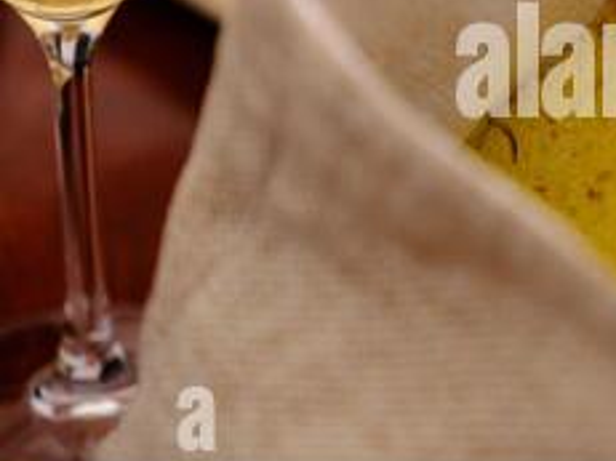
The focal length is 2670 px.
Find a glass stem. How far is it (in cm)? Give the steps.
Location: (81, 211)
Edges: (68, 25), (92, 385)
Size in pixels = sqrt((92 - 68)^2 + (385 - 25)^2) = 361 px
Physical size ≈ 9.4 cm
Depth = focal length * physical size / size in pixels = 2670 * 9.4 / 361 = 69.5 cm
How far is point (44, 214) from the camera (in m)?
0.817
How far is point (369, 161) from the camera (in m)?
0.460
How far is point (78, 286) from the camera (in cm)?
69.6
